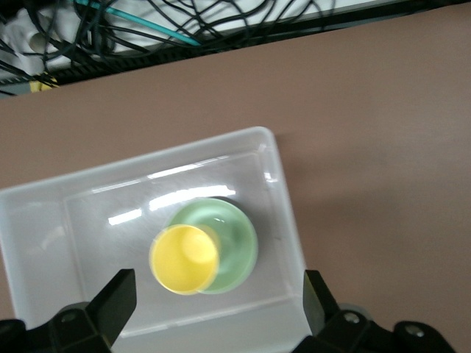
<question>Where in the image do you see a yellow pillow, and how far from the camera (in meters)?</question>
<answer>This image doesn't seem to have a yellow pillow in it.</answer>
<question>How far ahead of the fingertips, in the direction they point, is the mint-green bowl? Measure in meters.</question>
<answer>0.24 m</answer>
